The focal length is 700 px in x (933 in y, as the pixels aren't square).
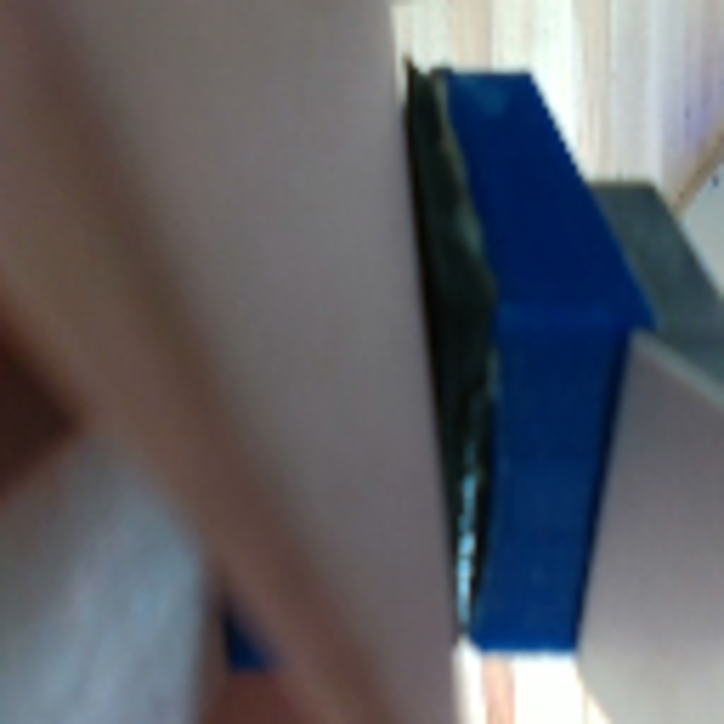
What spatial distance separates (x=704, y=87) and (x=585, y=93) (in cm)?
10.2

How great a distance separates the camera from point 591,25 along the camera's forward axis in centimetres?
58.4

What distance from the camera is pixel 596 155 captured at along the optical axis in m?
0.614

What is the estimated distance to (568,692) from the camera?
0.774 metres

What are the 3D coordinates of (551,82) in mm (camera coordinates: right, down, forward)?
(160, -176, 595)

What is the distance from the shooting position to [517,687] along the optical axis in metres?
0.770

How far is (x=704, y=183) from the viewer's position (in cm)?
62.5

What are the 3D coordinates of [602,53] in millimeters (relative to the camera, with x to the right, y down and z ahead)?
(200, -192, 590)

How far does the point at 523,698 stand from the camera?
77.5cm

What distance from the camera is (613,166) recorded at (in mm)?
618

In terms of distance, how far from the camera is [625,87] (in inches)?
23.57

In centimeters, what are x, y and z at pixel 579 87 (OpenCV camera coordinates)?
(18.4, -17.3, 59.7)

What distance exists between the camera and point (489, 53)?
587 mm

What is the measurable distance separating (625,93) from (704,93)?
0.224ft
